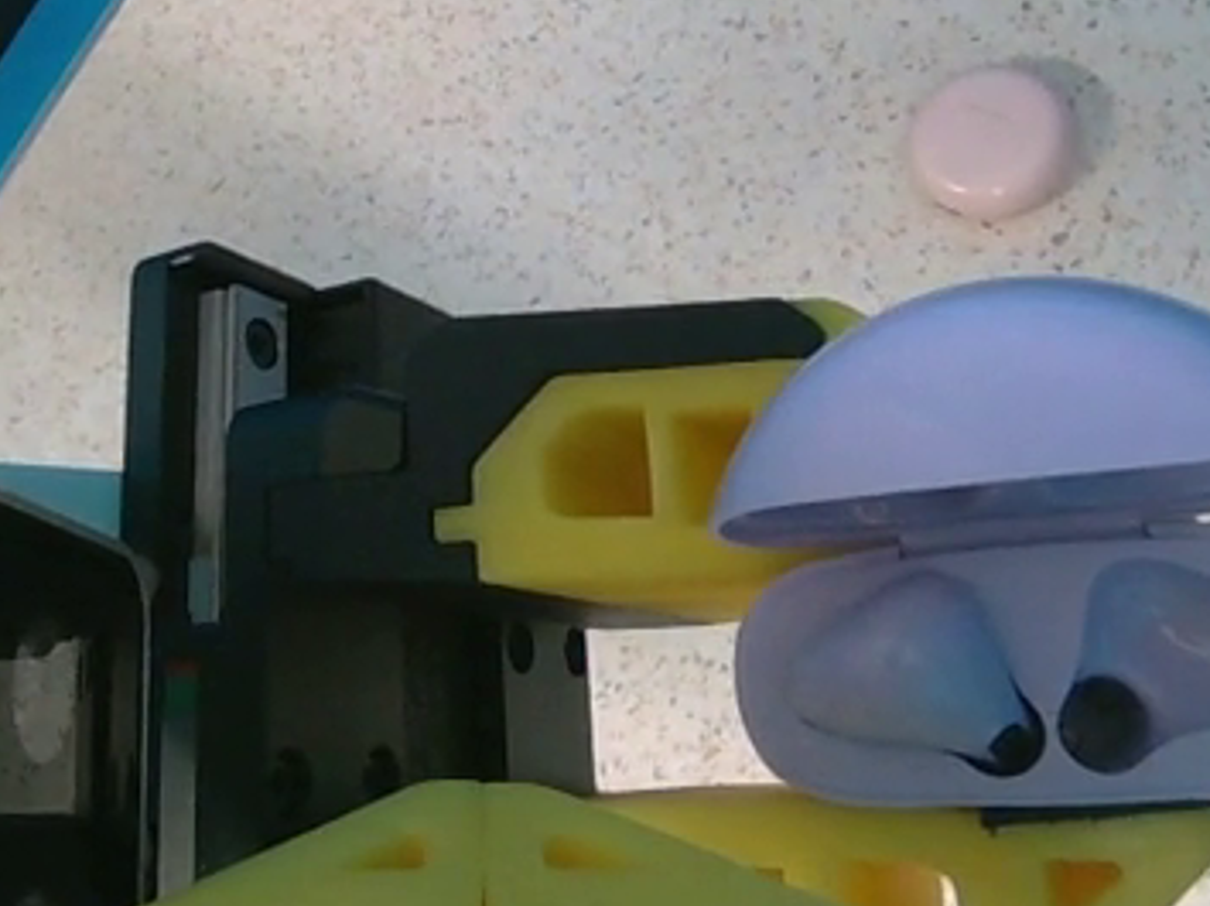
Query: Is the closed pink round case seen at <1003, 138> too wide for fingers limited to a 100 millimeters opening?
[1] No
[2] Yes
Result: 1
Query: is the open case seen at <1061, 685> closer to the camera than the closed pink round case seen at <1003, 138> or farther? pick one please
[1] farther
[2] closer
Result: 2
